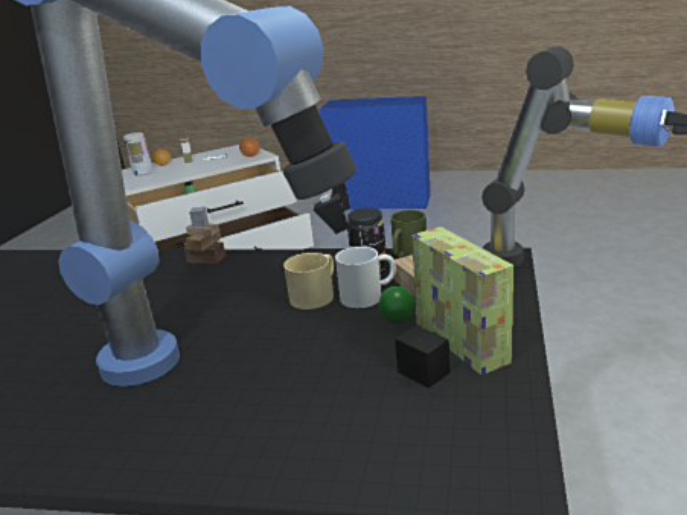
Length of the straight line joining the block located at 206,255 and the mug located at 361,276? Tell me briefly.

Approximately 449 mm.

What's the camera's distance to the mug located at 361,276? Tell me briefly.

1172 mm or so.

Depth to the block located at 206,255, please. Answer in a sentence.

The camera is 1456 mm from the block located at 206,255.

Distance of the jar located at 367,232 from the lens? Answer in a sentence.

It's 1270 mm away.

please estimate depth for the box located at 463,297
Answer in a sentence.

I'd say 949 mm.

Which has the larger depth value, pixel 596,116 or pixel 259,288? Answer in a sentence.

Pixel 259,288 is further.

